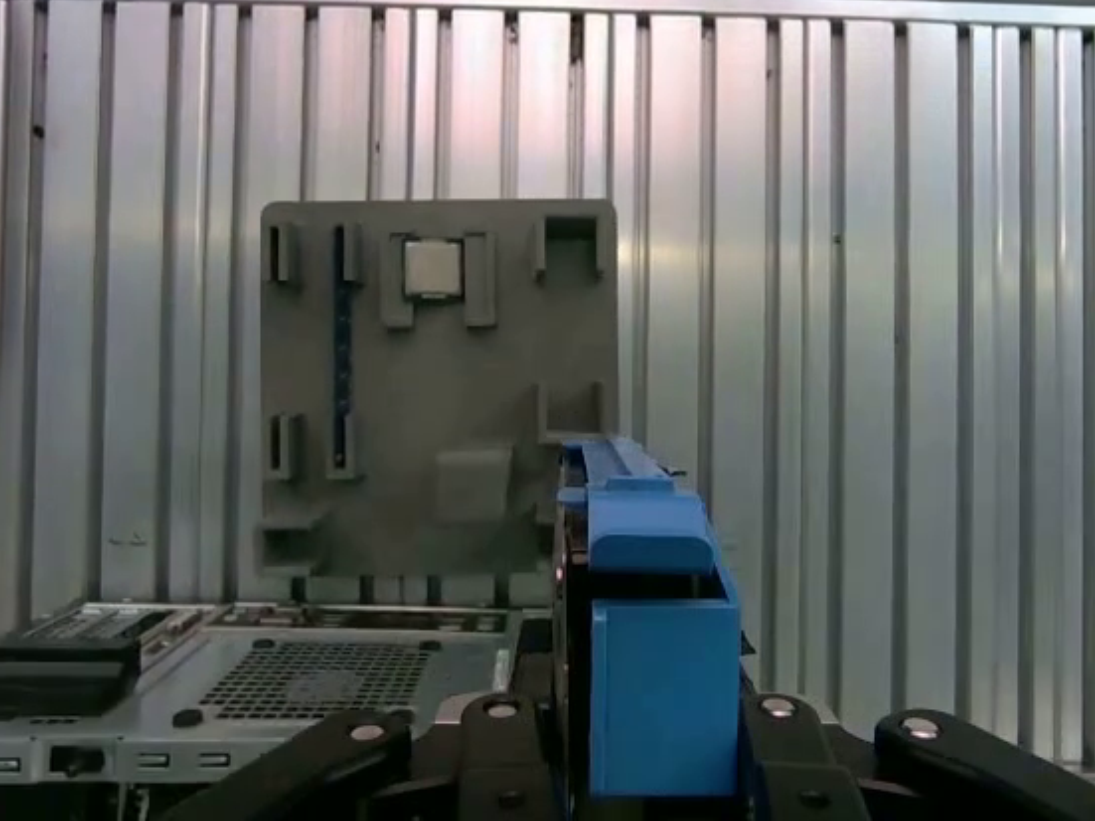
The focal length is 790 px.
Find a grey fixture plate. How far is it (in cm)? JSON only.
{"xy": [440, 523], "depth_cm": 46.0}
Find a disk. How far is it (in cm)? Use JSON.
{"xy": [648, 643], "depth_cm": 10.8}
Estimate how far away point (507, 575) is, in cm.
46.5
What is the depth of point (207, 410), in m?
0.464
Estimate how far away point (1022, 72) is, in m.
0.490
